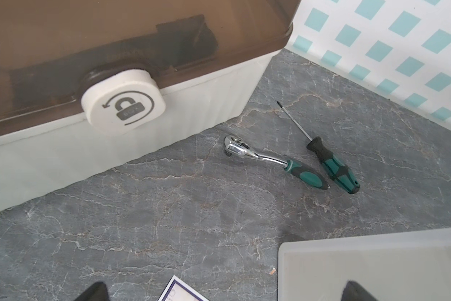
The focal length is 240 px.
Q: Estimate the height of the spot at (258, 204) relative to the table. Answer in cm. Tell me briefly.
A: It's 0.0 cm up.
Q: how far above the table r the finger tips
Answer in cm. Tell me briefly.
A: The drop is 17.9 cm.
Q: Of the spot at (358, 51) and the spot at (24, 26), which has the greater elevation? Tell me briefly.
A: It's the spot at (24, 26).
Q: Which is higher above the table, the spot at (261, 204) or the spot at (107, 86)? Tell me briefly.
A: It's the spot at (107, 86).
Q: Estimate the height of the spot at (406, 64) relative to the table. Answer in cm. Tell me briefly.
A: Its height is 3.8 cm.
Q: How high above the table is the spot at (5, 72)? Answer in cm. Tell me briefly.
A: It's 17.0 cm up.
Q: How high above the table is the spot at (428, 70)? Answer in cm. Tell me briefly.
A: It's 4.5 cm up.
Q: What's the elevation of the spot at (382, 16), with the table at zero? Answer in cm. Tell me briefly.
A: Its height is 8.4 cm.
